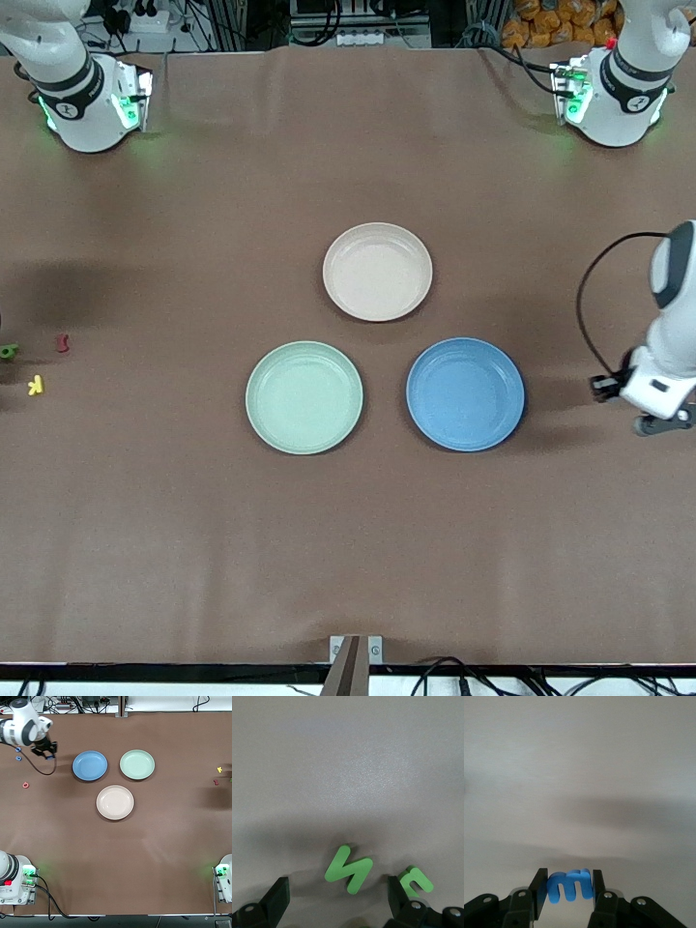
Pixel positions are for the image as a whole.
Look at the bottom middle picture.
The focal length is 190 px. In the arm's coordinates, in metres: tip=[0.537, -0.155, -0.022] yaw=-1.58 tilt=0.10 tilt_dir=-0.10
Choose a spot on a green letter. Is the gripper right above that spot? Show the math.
Green letter: pixel (349, 868)
Spot straight below the gripper: (338, 880)
Error right in the picture ≈ 0.009 m
Error up in the picture ≈ 0.017 m
Picture right, in the arm's axes = (cos(yaw), sin(yaw)) = (cos(-1.58), sin(-1.58)) = (-0.009, -1.000)
Picture up, in the arm's axes = (-sin(yaw), cos(yaw)) = (1.000, -0.009)
Move = error right × picture right + error up × picture up = 0.009 × (-0.009, -1.000) + 0.017 × (1.000, -0.009) = (0.017, -0.009) m
Target = tip + move = (0.537, -0.155) + (0.017, -0.009) = (0.554, -0.164) m
Length of the move = √(0.017² + (-0.009)²) = 0.019 m
Lined up (within 0.02 m)? 0.019 < 0.02, so yes
